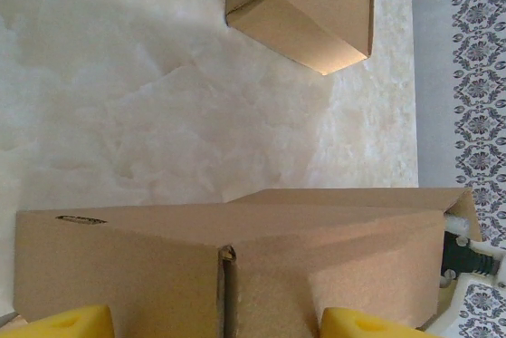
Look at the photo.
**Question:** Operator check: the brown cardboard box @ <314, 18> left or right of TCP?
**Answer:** Right.

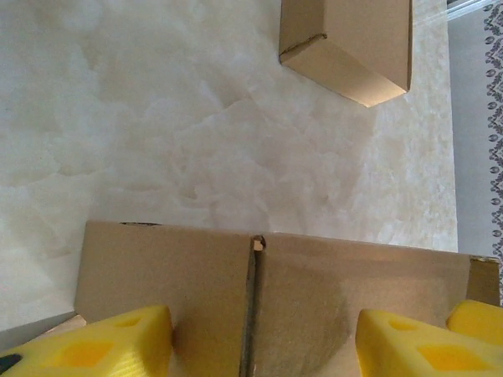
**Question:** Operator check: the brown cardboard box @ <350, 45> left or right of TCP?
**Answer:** Right.

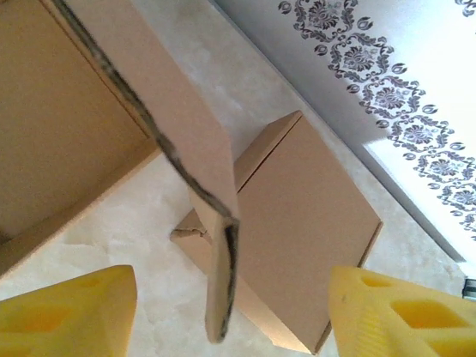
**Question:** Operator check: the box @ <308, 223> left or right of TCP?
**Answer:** Right.

